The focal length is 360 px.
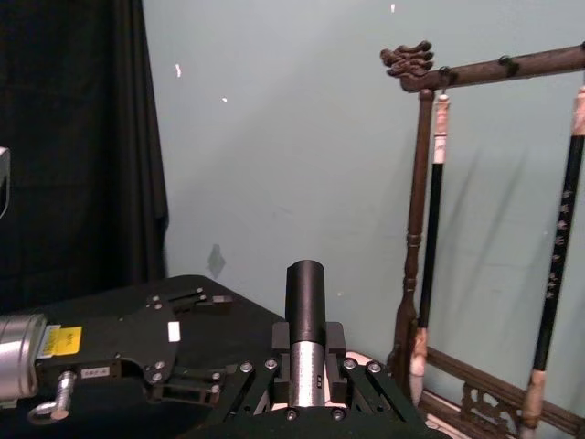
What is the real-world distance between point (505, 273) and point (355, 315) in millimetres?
209

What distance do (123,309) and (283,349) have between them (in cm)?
49.4

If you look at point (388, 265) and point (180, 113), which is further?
point (180, 113)

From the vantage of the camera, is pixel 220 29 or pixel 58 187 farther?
pixel 58 187

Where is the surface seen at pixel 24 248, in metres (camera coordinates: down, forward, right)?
(0.054, 0.695, -0.527)

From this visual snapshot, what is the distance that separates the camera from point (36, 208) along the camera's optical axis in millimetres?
701

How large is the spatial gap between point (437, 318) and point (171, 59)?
0.73 m

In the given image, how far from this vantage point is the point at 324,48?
49.5cm

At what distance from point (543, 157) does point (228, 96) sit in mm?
502

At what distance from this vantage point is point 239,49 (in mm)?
613

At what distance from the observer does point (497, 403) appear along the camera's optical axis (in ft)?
0.92

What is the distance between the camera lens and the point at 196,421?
0.36 meters

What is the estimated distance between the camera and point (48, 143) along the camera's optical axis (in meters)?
0.70

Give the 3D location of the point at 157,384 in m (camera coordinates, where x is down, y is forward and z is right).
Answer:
(0.116, 0.252, -0.096)

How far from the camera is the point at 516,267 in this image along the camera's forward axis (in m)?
0.36

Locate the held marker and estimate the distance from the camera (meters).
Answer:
(306, 319), 0.161 meters

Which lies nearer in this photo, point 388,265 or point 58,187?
point 388,265

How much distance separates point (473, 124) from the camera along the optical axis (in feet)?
1.24
